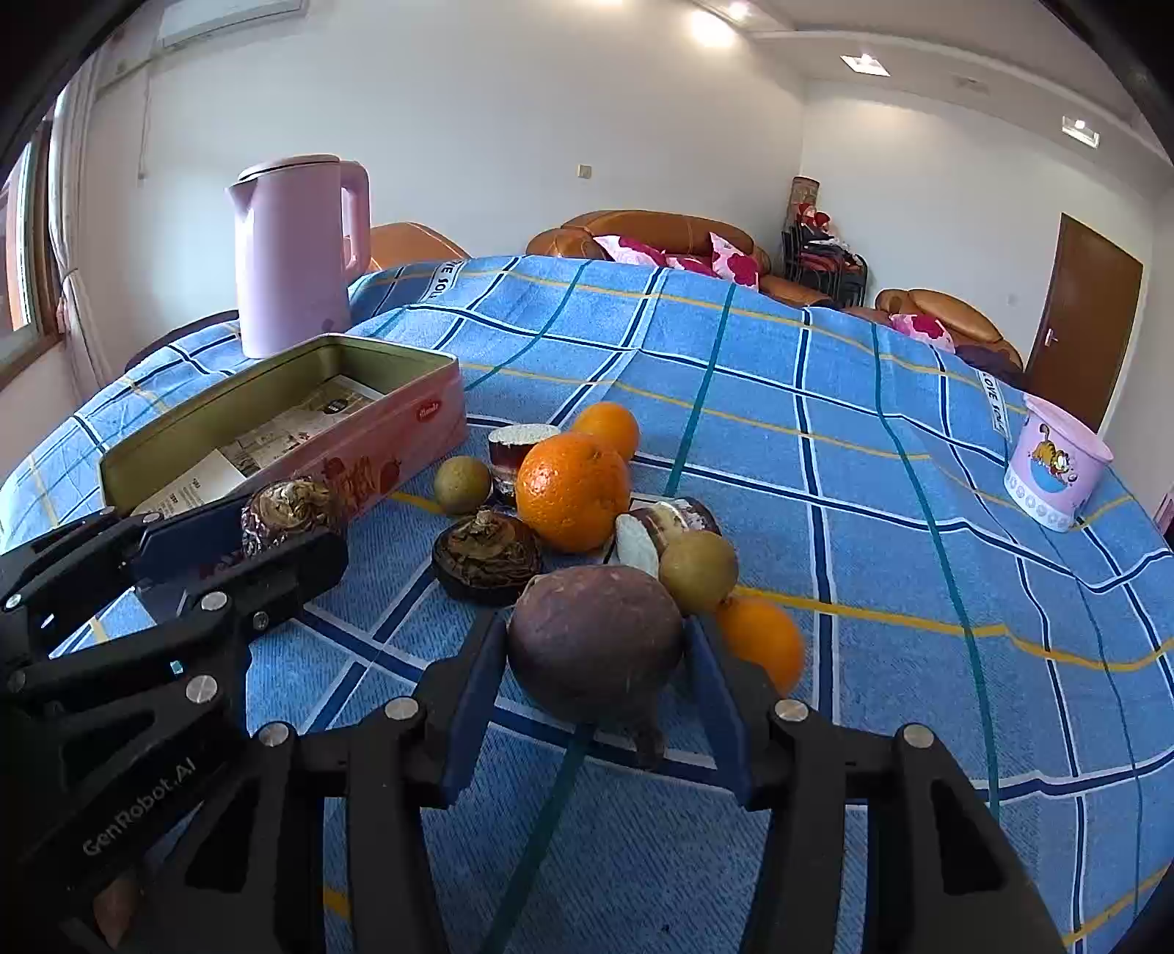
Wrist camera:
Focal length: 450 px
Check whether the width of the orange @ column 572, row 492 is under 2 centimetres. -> Nope
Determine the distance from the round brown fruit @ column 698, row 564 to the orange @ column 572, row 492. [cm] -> 5.4 centimetres
